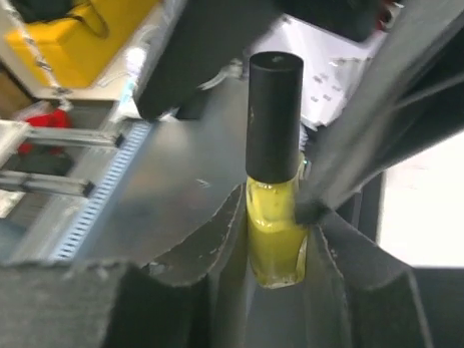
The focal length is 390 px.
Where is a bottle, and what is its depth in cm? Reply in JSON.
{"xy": [273, 156], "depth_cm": 10.8}
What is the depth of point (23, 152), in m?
0.86
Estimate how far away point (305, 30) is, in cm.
48.4
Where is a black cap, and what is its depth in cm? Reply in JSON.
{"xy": [275, 71], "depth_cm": 9.8}
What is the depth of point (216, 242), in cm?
9.0
